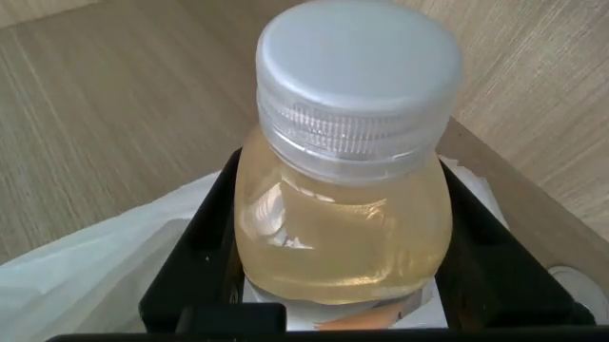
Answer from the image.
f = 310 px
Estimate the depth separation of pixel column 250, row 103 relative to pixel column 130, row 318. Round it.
12cm
